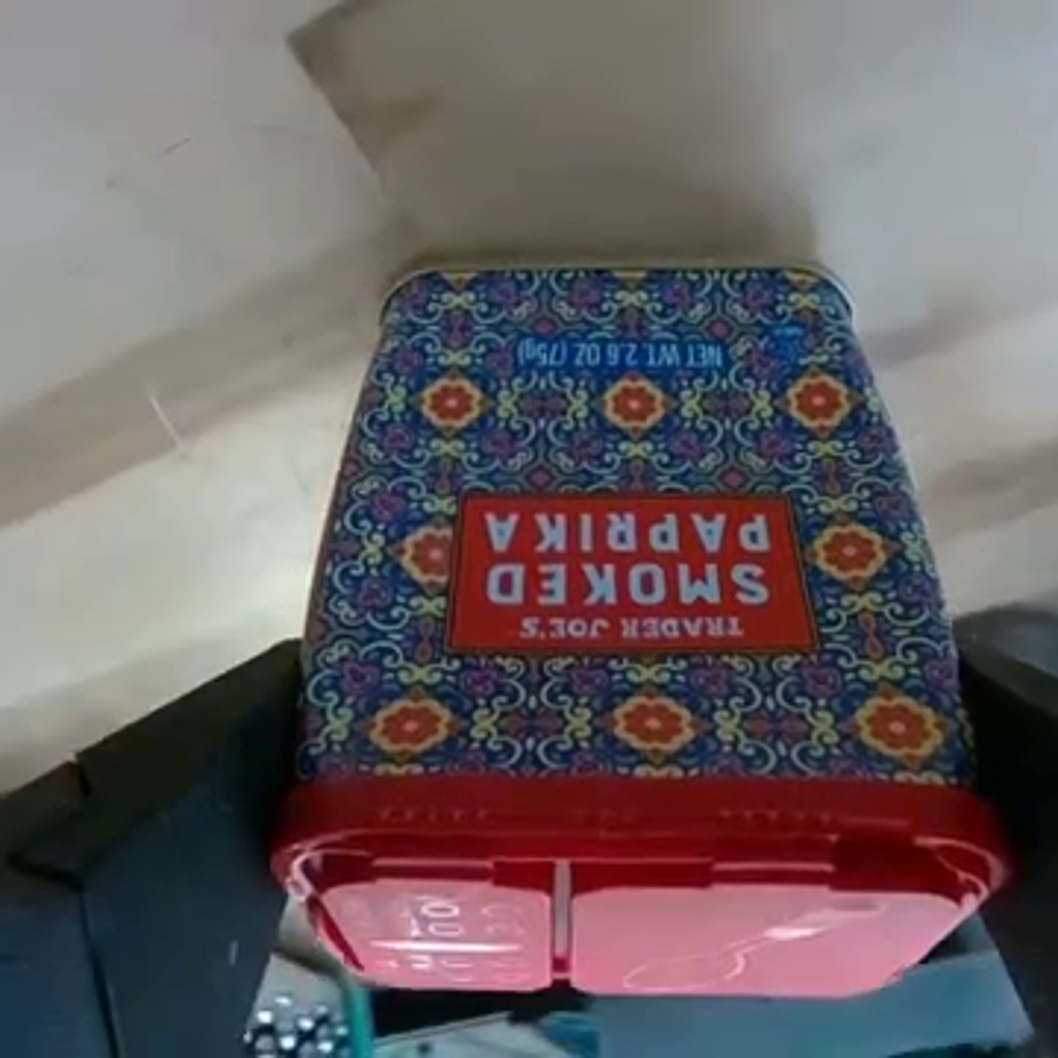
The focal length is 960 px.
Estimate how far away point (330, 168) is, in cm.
11.1
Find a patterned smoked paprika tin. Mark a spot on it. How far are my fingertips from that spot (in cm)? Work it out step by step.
Where the fingertips would meet: pixel (640, 688), depth ≈ 10.9 cm
Patterned smoked paprika tin: pixel (633, 797), depth ≈ 8.3 cm
Forward = object depth − fingertip depth = 8.3 − 10.9 = -2.6 cm
Right of the fingertips ≈ -0.3 cm
Down from the fingertips ≈ 0.5 cm
Straight-line distance = √(forward² + right² + down²) = √((-2.6)² + (-0.3)² + 0.5²) = 2.7 cm
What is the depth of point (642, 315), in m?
0.121
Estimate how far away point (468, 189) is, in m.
0.115
